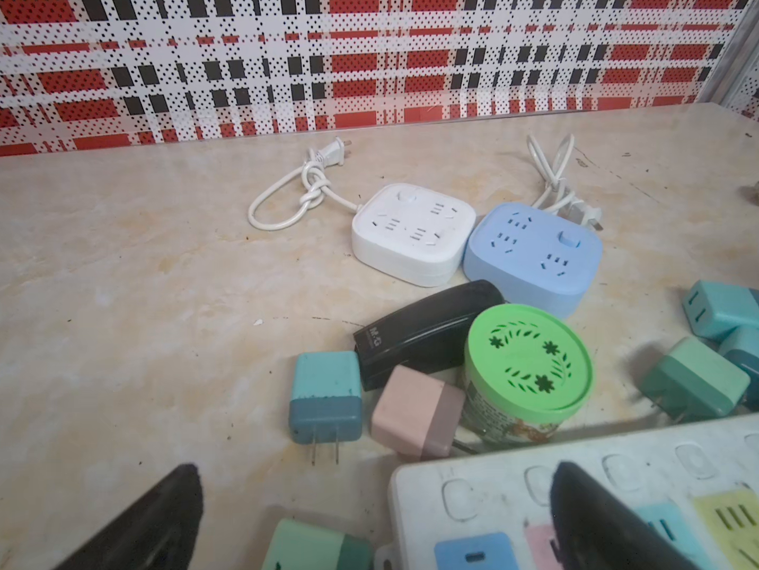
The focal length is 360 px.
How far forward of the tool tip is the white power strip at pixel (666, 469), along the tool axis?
The approach depth from the fingertips to the white power strip at pixel (666, 469) is about 58 mm.
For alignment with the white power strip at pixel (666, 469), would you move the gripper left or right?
In the photo, the white power strip at pixel (666, 469) is found to the right of the gripper.
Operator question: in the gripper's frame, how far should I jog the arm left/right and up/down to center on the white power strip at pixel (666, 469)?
The alignment correction needed for the white power strip at pixel (666, 469) in the gripper frame is 147 mm right and 72 mm down.
